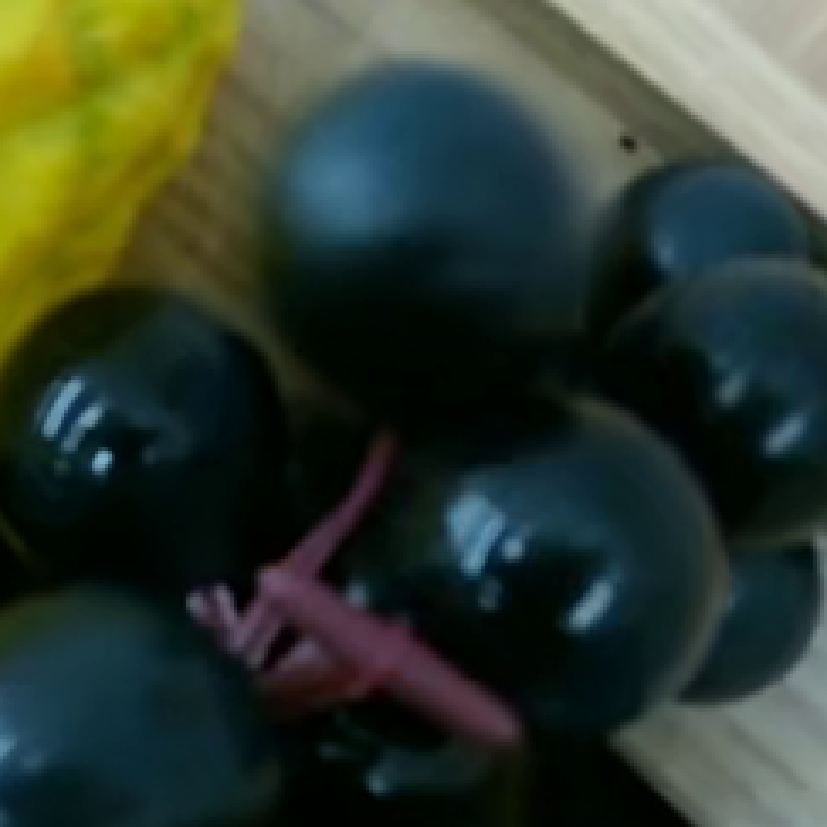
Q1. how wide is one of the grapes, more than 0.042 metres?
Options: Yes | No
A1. No

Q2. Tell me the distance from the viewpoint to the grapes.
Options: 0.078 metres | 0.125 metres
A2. 0.078 metres

